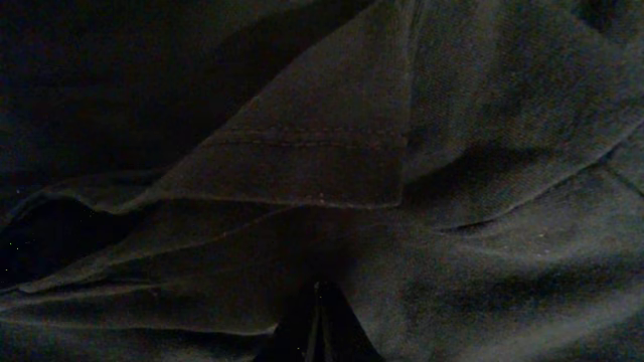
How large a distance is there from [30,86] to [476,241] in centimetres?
13.3

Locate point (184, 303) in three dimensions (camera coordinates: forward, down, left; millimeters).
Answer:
(100, 38, 42)

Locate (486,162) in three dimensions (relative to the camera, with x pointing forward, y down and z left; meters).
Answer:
(0.081, -0.004, -0.042)

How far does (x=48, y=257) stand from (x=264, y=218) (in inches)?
2.63

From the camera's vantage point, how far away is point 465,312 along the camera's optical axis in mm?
90

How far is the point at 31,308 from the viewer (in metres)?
0.101

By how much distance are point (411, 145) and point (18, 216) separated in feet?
0.380

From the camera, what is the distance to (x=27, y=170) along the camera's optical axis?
0.097 meters

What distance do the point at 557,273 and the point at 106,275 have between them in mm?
128

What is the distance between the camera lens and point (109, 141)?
0.309 feet

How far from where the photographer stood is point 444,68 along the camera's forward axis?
0.078 meters

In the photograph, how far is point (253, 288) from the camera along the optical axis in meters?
0.097

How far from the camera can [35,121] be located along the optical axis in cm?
9.5

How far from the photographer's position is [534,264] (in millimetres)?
86

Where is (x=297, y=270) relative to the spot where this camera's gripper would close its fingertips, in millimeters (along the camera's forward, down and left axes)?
(1, -8, 6)

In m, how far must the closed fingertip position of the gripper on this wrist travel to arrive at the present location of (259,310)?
0.019

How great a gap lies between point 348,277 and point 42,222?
92mm

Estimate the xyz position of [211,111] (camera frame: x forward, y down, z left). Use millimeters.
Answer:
(90, -19, 30)

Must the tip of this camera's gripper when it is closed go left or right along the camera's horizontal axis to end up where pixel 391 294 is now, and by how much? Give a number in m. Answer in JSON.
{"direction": "right", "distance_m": 0.021}

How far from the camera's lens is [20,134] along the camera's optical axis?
0.096 meters
